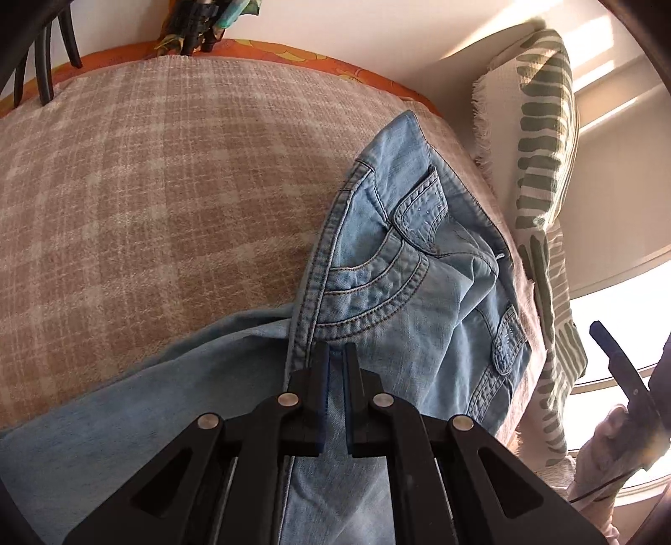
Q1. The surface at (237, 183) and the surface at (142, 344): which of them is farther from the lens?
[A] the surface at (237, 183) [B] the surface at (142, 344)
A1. A

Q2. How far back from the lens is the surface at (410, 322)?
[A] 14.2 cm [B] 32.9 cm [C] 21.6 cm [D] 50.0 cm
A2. A

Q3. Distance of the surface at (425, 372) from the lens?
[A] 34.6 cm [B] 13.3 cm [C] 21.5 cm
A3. B

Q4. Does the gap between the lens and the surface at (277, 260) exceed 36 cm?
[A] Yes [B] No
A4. B

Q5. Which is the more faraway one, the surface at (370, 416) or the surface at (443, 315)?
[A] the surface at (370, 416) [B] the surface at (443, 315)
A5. B

